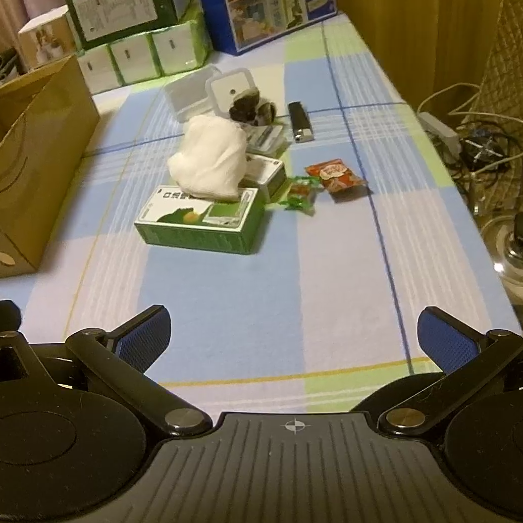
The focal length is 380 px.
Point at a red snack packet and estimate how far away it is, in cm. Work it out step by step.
Pixel: (336, 178)
Edges: (323, 187), (345, 164)
Size in pixels = √((345 - 323)² + (187 - 164)²) = 32 px
True size ≈ 3.3 cm
Distance = focal length · true size / size in pixels = 380 · 3.3 / 32 = 39.2 cm
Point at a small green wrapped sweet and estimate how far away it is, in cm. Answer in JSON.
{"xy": [299, 195], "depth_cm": 36.9}
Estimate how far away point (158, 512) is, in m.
0.036
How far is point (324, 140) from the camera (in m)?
0.453
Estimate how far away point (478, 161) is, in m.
0.840
